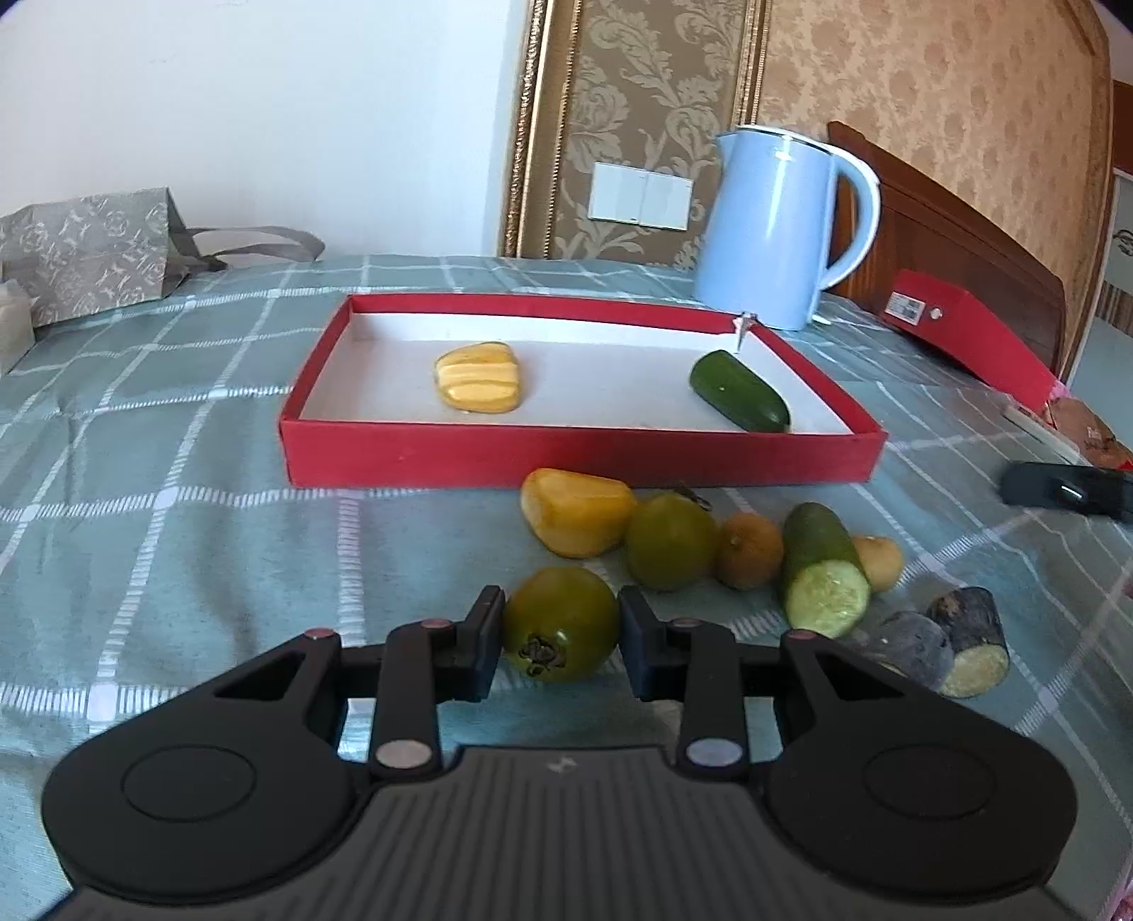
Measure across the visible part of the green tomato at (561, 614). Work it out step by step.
Actual size ≈ 3.2 cm
Edge pixels: (561, 566), (561, 682)
Apparent size = 682 − 566 = 116 px
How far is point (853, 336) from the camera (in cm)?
60.9
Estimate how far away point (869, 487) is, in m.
0.28
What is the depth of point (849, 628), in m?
0.17
